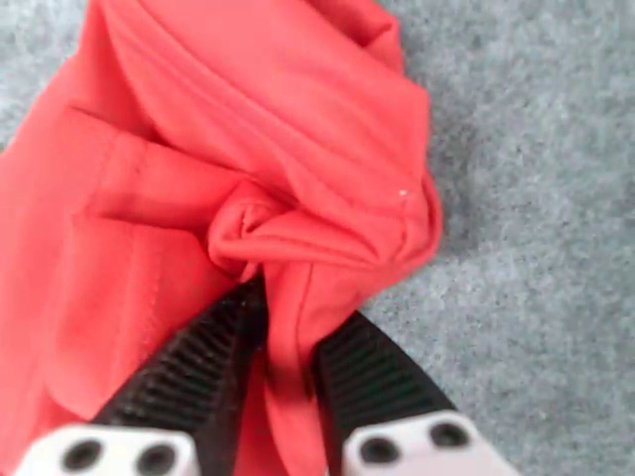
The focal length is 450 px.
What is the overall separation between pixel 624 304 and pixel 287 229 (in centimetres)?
9.3

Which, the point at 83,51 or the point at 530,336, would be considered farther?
the point at 530,336

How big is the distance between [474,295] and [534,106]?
0.048 meters

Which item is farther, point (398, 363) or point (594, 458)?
point (594, 458)

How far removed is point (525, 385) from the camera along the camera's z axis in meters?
0.127

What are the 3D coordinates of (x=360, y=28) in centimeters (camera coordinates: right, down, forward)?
(1.0, -4.2, 9.3)

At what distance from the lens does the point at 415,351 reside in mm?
124

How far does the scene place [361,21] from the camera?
0.303ft

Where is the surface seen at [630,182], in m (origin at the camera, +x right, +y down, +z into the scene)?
(0.075, -0.012, 0.107)

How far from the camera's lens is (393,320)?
12.1 cm

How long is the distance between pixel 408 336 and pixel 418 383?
0.116 feet

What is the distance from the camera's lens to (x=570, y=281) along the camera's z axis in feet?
0.380

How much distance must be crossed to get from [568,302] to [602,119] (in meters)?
0.047

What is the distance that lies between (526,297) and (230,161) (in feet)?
0.271

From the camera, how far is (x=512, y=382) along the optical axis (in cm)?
12.7

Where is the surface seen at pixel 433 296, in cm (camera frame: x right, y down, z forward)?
(3.2, 1.7, 11.8)

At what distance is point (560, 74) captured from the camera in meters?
0.098

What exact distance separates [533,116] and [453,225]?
0.030 meters

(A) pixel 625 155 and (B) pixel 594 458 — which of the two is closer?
(A) pixel 625 155

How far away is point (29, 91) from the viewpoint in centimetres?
10.5

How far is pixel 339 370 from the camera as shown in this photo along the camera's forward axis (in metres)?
0.092
